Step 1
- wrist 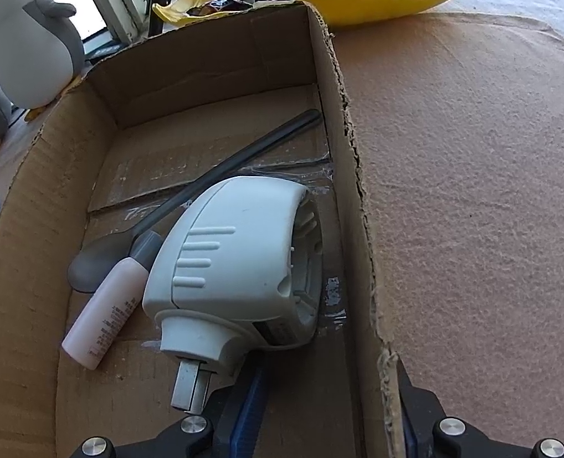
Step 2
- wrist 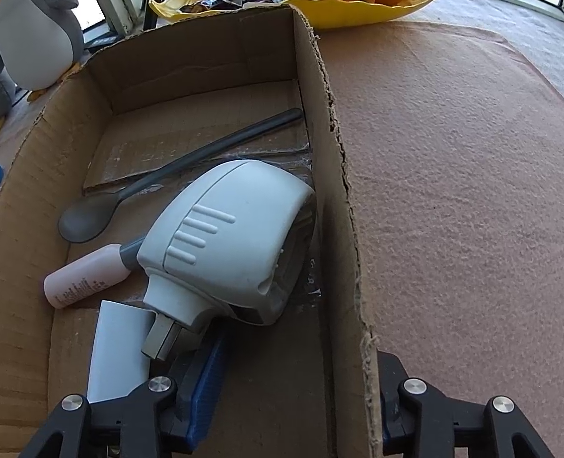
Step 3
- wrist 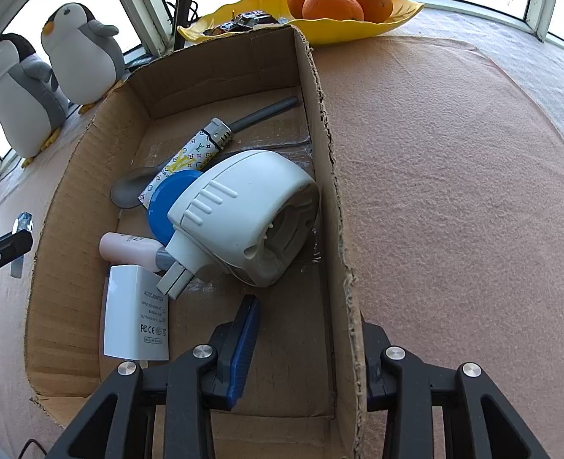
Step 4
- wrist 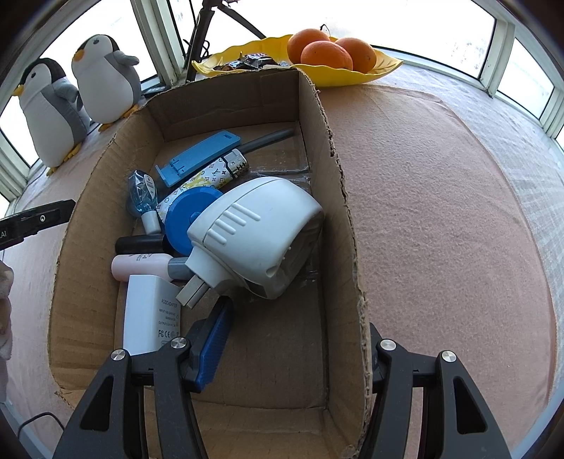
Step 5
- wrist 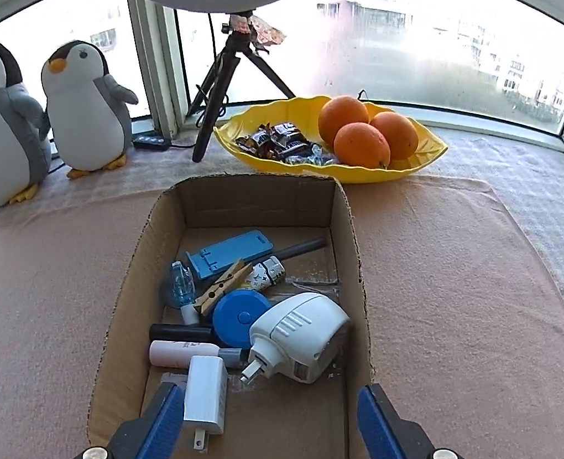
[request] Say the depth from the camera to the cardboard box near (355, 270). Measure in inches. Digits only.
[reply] 9.7
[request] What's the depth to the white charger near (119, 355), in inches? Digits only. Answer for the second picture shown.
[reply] 3.8
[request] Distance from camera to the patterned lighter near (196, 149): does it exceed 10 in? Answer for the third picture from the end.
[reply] no
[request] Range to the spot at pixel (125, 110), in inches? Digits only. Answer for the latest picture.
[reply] 18.3
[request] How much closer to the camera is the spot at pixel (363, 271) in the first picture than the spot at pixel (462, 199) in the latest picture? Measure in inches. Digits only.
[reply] 12.7
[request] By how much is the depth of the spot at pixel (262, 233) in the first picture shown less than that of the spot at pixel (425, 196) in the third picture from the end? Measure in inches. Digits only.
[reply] 1.9
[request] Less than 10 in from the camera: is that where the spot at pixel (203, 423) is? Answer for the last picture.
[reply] yes
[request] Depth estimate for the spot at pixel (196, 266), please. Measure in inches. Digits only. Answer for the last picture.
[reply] 11.6
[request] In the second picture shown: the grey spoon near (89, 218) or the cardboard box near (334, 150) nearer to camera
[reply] cardboard box
